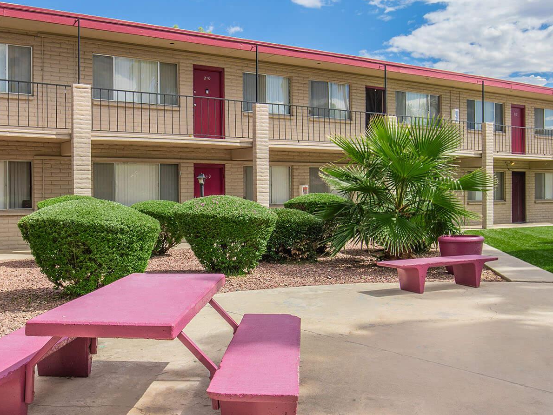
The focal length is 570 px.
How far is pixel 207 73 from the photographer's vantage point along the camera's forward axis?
1740 centimetres

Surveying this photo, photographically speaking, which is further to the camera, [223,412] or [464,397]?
[464,397]

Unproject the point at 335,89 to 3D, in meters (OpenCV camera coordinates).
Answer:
(2.02, -4.16, 19.91)

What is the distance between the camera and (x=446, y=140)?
10390 millimetres

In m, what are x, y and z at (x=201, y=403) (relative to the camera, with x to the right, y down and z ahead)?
(-0.53, 1.34, 4.06)

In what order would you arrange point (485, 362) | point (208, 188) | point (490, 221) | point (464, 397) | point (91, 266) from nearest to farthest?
point (464, 397) < point (485, 362) < point (91, 266) < point (208, 188) < point (490, 221)

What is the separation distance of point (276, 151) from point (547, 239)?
8116mm

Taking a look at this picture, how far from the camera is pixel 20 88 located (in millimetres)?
14440

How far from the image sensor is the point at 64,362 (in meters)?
4.54

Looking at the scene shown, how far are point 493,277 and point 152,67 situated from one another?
35.9 ft

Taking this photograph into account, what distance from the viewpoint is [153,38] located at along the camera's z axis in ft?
49.7

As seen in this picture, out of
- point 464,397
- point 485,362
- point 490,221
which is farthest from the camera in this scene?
point 490,221

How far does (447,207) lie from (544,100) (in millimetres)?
18603

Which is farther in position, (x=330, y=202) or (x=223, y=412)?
(x=330, y=202)

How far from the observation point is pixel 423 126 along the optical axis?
1072 centimetres

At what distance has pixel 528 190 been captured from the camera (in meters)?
25.3

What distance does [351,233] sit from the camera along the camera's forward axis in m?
10.1

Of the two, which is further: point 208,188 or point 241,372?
point 208,188

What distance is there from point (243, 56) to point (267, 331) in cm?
1401

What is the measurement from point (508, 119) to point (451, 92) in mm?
3703

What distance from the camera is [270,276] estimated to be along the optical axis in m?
9.37

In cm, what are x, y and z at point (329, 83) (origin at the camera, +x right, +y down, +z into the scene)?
(182, -430, 1970)

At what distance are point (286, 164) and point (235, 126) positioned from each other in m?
2.50
